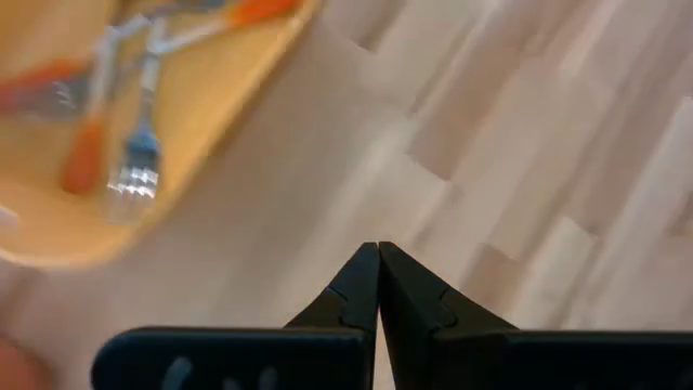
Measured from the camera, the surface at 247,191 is 216 mm away.
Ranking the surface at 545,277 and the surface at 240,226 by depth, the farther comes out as the surface at 545,277.
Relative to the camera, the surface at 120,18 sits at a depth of 200 mm.
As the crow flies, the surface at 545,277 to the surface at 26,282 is 325 mm.
